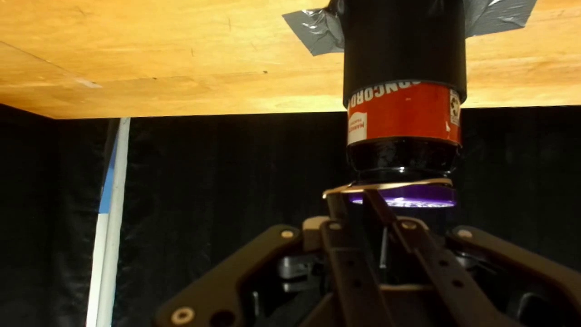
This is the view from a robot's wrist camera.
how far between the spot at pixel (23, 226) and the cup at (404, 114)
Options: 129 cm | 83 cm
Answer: 83 cm
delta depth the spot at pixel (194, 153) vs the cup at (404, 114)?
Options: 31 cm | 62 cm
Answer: 62 cm
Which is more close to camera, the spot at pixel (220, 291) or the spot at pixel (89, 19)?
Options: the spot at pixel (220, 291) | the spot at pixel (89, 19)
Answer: the spot at pixel (220, 291)
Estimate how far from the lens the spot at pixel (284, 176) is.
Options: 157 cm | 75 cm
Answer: 75 cm
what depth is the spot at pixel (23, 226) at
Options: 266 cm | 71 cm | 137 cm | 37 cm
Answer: 71 cm
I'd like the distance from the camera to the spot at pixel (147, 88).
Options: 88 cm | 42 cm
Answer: 42 cm
